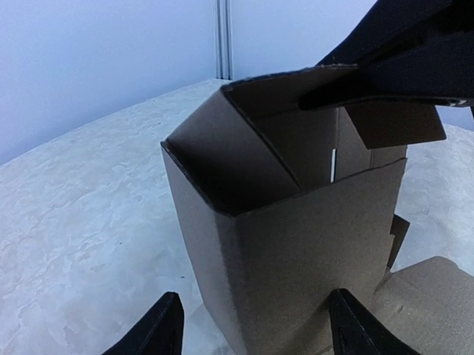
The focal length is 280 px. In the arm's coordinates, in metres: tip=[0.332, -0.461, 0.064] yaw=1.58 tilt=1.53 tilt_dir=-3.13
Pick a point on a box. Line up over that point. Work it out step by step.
Box: pixel (283, 230)
Going straight down, the gripper lands at: (255, 304)
Gap right in the picture ~ 0.008 m
Gap up in the picture ~ -0.006 m (as if seen from straight overhead; perspective puts the point's pixel above the landing spot)
Picture right, in the arm's axes = (cos(yaw), sin(yaw)) = (cos(1.58), sin(1.58)) = (-0.009, 1.000)
Picture up, in the arm's axes = (-sin(yaw), cos(yaw)) = (-1.000, -0.009)
Move = gap right * picture right + gap up * picture up = 0.008 * (-0.009, 1.000) + (-0.006) * (-1.000, -0.009) = (0.006, 0.008) m
New position = tip + move = (0.332, -0.461) + (0.006, 0.008) = (0.338, -0.453) m
Length of the move = sqrt(0.006**2 + 0.008**2) = 0.010 m
Lined up already (within 0.02 m)? 0.010 < 0.02, so yes
